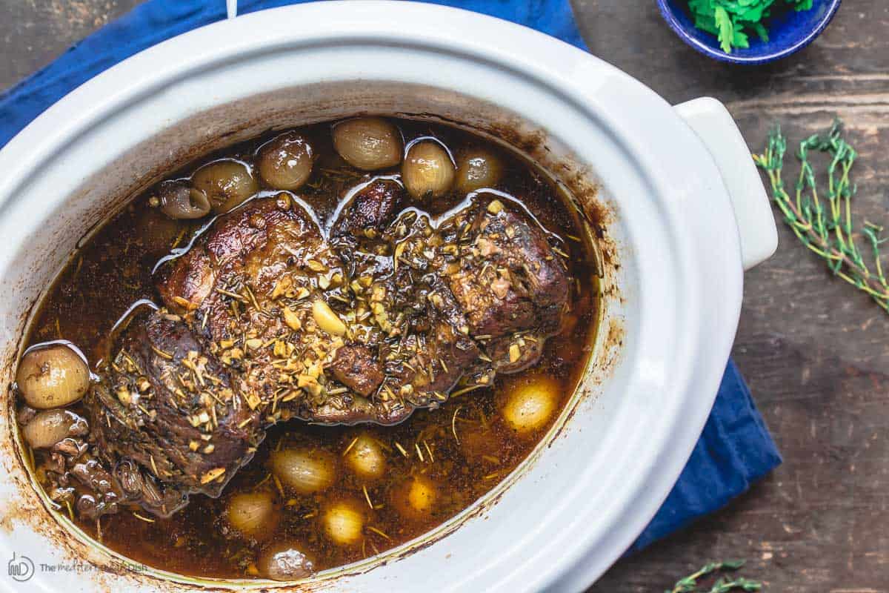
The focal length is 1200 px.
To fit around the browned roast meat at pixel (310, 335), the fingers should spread 4.1 inches.
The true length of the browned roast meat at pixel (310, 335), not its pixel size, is 9.2 inches.
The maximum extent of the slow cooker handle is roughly 2.8 inches.
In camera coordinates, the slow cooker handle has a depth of 19.9 inches.
